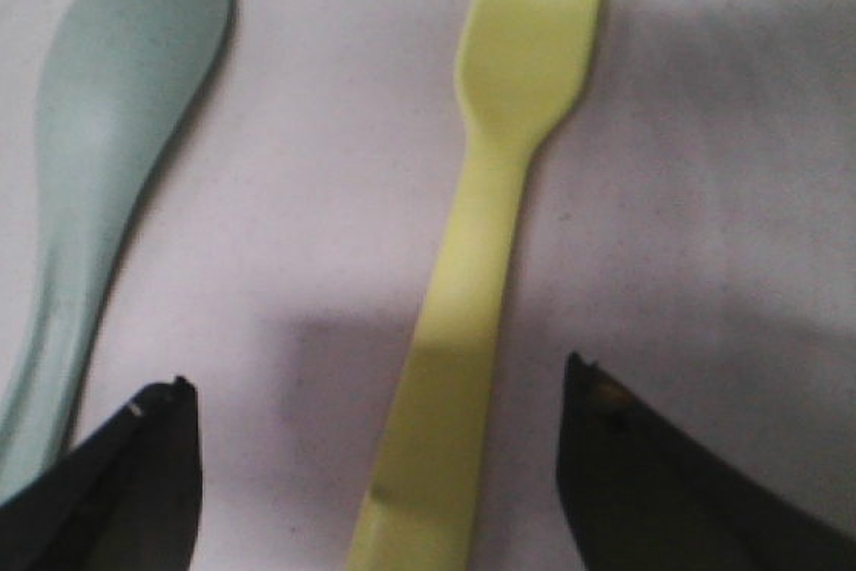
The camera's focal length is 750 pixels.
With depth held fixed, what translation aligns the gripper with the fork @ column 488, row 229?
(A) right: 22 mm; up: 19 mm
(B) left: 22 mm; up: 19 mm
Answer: (A)
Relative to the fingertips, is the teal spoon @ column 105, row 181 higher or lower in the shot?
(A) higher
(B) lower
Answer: (A)
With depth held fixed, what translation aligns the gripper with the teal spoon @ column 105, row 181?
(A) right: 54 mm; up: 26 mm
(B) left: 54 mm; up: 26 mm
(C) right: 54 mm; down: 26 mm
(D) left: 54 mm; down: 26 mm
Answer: (B)
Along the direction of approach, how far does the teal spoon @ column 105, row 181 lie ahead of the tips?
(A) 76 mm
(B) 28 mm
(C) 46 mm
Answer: (C)
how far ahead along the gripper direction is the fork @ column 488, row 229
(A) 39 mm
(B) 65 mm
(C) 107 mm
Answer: (A)
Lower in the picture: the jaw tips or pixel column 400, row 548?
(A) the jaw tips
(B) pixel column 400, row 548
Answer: (B)
